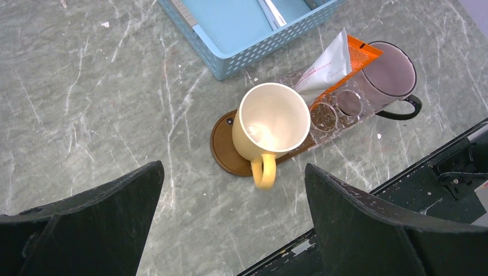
> In which direction, leftward or rightward from the camera, would a sideways sweep of the dark handle seen at column 400, row 117 bring it into contact with the yellow mug seen at column 271, row 121?
leftward
> In a left-right flipped copy of this image, is the gripper to the left or right of the dark handle seen at column 400, row 117?
right
> If the gripper swept sideways toward the yellow mug seen at column 271, row 121, which of its sides, left or right, would the gripper reach last, as seen from the camera?
right
